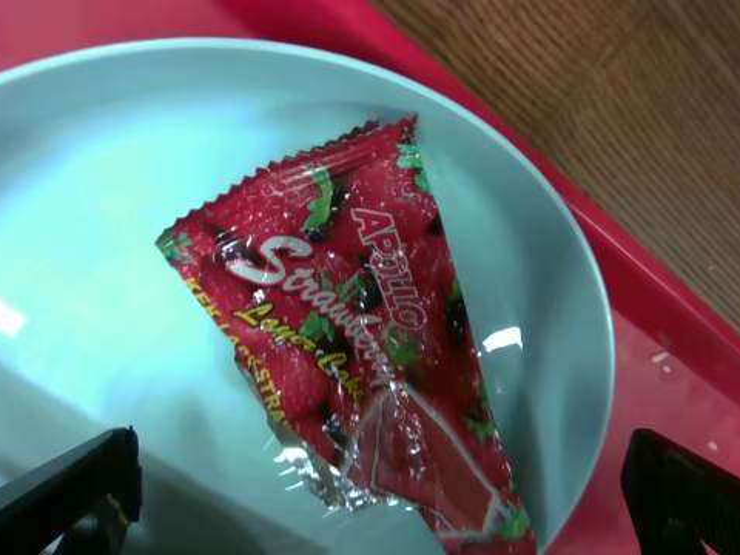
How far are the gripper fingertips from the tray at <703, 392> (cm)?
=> The tray at <703, 392> lies roughly 13.8cm from the fingertips.
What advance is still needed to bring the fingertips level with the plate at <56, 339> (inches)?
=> Looking down the gripper's axis, the fingertips are behind the plate at <56, 339> by 0.9in.
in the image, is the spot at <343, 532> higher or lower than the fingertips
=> In the image, the spot at <343, 532> appears lower than the fingertips.
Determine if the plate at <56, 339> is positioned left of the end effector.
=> yep
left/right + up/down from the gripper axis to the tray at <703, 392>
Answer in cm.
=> To line the gripper up with the tray at <703, 392> in its own frame, it should move 11.3cm right and 4.0cm down.
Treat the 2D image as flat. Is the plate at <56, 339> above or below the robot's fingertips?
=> In the 2D image, the plate at <56, 339> is above the robot's fingertips.
